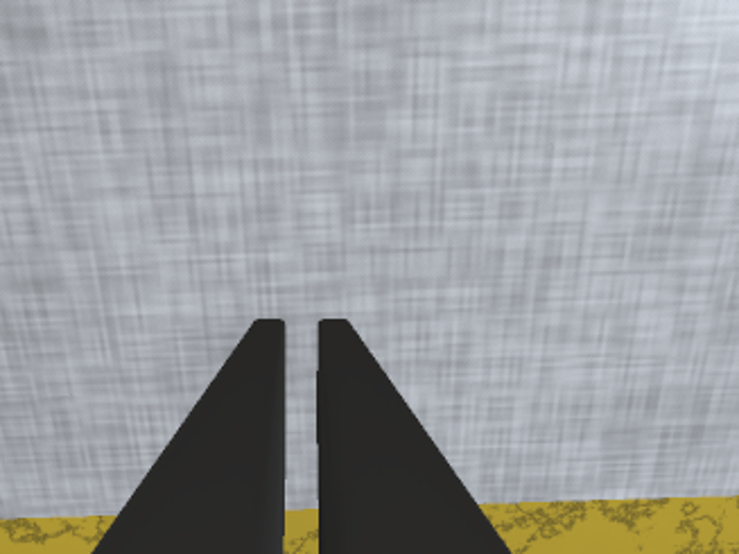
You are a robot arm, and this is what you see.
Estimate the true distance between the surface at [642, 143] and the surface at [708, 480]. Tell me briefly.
Approximately 7.0 in.
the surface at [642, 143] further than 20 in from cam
Nope.
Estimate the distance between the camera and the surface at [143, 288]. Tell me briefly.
Somewhere near 14.8 in.
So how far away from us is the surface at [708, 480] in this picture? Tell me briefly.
Close to 17.6 in.
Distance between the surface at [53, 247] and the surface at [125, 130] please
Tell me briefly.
Roughly 2.3 in.
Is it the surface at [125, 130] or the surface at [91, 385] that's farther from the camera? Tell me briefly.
The surface at [91, 385] is the more distant one.
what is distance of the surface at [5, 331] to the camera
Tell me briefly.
It's about 15.0 in away.
